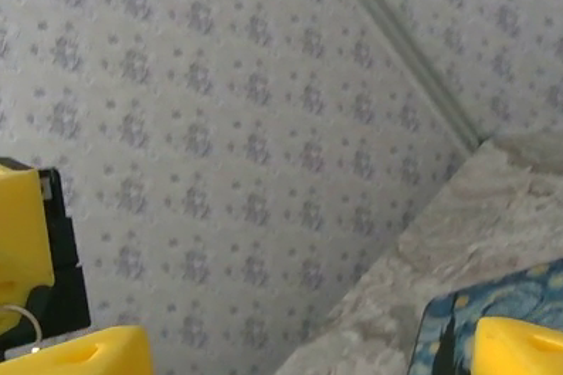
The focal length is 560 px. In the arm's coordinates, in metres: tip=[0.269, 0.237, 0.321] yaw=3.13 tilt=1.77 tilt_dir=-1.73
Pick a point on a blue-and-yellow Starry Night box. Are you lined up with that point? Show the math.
Blue-and-yellow Starry Night box: at (545, 310)
Where the gripper would land if it went straight down: below the picture
Offset right in the picture ≈ 0.048 m
Offset up in the picture ≈ 0.276 m
Picture right, in the arm's axes = (cos(yaw), sin(yaw)) = (cos(3.13), sin(3.13)) = (-1.000, 0.012)
Picture up, in the arm's axes = (-sin(yaw), cos(yaw)) = (-0.012, -1.000)
Move = offset right * picture right + offset up * picture up = 0.048 * (-1.000, 0.012) + 0.276 * (-0.012, -1.000) = (-0.051, -0.275) m
New position = tip + move = (0.269, 0.237) + (-0.051, -0.275) = (0.218, -0.038) m
Distance to move = sqrt((-0.051)^2 + (-0.275)^2) = 0.280 m
Lined up (within 0.02 m)? 0.280 >= 0.02, so no
